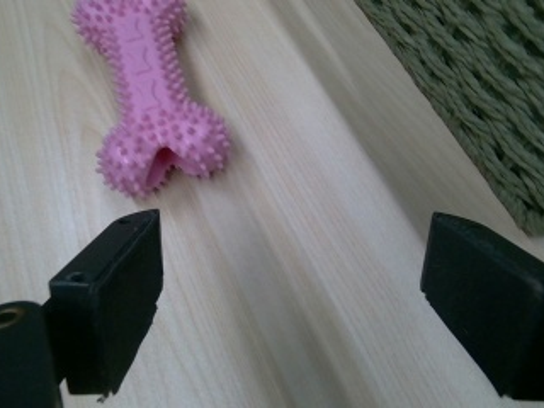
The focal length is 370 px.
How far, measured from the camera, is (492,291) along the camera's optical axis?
74 mm

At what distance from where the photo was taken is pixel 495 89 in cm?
14.9

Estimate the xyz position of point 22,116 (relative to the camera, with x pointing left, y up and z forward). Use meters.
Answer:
(0.134, 0.047, 0.192)

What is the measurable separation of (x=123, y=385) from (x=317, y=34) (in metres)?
0.20

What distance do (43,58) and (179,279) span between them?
15.5 cm

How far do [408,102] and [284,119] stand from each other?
0.06 metres

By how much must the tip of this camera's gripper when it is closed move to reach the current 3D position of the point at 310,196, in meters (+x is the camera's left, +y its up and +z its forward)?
(-0.014, 0.010, 0.059)

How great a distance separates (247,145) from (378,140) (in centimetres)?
6.4

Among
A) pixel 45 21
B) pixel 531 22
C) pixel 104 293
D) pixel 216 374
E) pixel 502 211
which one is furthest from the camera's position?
pixel 45 21

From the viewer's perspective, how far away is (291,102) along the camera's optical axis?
0.622 ft

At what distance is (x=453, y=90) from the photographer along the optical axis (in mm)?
169

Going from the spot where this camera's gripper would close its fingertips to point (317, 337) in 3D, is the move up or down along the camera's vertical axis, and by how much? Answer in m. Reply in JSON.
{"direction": "down", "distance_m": 0.048}

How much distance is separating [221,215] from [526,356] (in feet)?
0.41

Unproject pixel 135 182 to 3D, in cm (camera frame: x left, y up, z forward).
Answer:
(5.7, 0.9, 15.2)

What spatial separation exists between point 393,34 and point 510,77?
0.07 metres

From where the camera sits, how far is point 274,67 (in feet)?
0.65

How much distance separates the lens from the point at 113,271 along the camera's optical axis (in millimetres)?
68

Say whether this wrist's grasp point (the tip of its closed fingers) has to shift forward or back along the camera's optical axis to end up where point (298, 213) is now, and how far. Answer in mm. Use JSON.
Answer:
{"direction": "forward", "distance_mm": 56}

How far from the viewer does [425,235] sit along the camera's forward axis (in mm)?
164

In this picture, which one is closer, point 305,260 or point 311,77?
point 305,260

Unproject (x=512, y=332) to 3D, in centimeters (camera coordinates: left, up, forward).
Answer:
(-4.4, -2.4, 7.0)

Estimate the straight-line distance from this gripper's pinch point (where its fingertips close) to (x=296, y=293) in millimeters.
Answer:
54

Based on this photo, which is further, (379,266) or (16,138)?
(16,138)

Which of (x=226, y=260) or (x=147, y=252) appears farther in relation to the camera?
(x=226, y=260)

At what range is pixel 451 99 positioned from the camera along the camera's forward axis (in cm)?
17.1

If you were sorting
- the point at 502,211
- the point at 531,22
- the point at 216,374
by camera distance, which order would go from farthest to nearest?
the point at 502,211, the point at 216,374, the point at 531,22

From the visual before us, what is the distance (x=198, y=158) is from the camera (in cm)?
15.3
